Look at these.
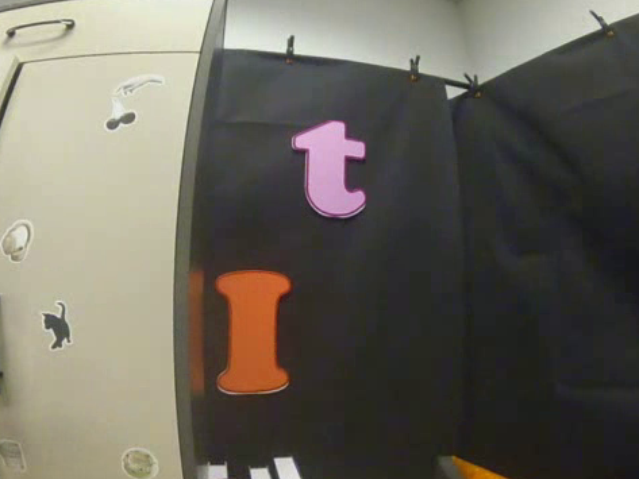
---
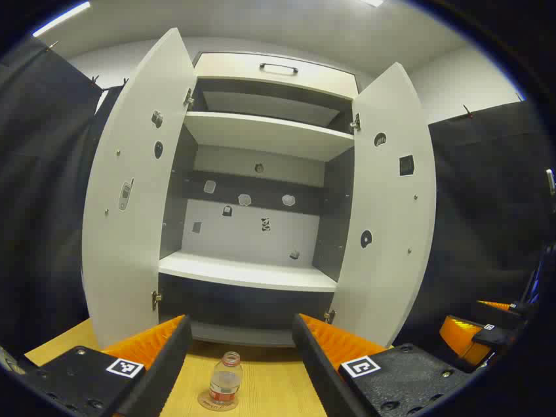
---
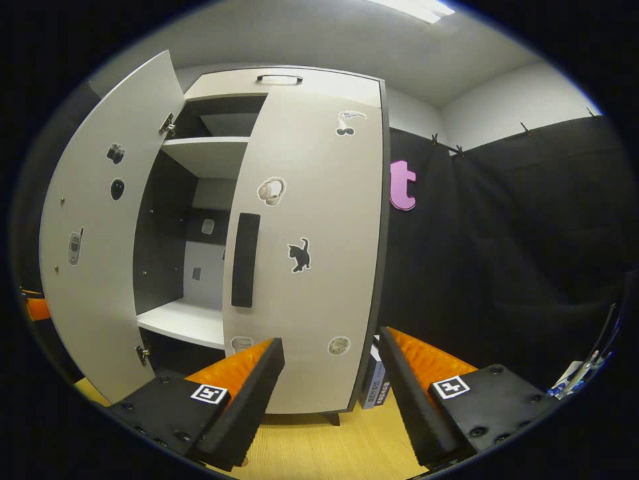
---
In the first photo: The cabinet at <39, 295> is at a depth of 40.3 centimetres.
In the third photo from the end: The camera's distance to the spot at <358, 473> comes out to 94.7 centimetres.
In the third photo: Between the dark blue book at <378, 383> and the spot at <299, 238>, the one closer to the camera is the spot at <299, 238>.
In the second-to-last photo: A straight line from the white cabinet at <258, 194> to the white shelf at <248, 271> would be 33.0 centimetres long.
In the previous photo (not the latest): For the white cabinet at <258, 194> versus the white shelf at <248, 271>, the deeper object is the white cabinet.
